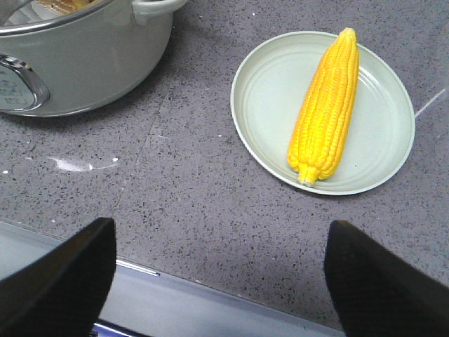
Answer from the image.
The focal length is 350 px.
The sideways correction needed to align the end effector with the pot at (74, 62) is five inches left.
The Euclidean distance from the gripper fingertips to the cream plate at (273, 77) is twelve inches.
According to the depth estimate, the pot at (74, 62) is eleven inches from the camera.
